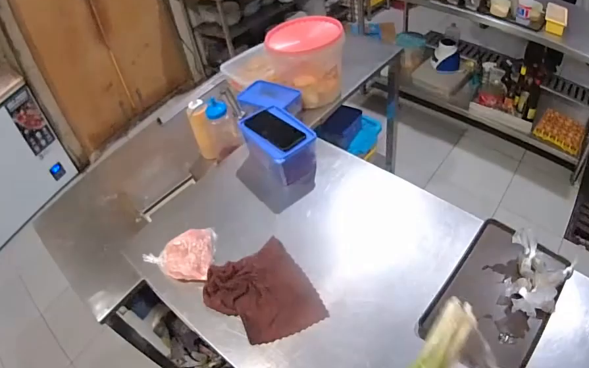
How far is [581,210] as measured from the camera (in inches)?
63.31

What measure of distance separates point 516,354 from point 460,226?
1.109ft

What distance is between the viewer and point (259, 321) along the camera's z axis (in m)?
0.760

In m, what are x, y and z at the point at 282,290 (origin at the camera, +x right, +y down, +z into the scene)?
(-0.025, 0.212, 0.792)

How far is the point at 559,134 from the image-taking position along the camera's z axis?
1703 mm

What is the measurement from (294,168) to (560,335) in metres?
0.705

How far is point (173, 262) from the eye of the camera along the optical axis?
859 mm

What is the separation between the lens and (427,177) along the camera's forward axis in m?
2.001

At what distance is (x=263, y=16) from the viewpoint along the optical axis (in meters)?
2.526

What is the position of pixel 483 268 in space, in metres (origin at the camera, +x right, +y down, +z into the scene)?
(0.405, 0.181, 0.792)

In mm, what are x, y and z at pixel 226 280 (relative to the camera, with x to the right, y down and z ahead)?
(-141, 197, 809)

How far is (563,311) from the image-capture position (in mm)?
654

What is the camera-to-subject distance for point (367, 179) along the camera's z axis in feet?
3.298

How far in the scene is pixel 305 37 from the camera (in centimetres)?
118.3

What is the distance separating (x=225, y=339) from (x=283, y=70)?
0.823 meters
